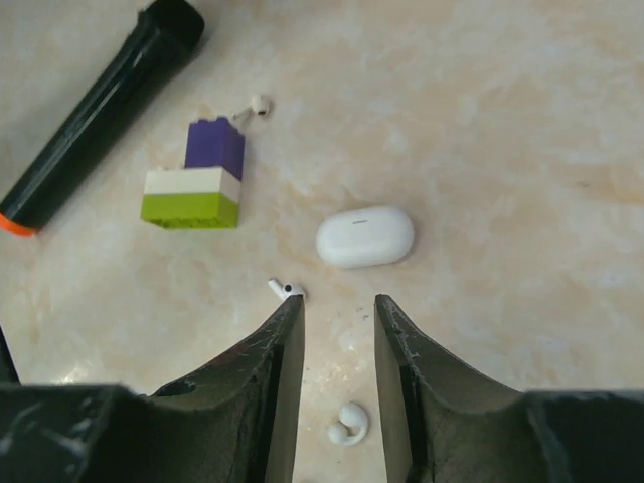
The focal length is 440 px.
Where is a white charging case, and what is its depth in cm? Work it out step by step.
Position in the image: (364, 236)
Endpoints: (316, 244), (413, 230)
Apparent size = sqrt((413 - 316)^2 + (244 - 230)^2) = 98 px
Real size: about 6.7 cm
Depth = focal length * real size / apparent size = 440 * 6.7 / 98 = 30.1 cm
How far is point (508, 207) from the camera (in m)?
0.300
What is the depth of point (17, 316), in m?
0.364
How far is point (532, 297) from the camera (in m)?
0.284
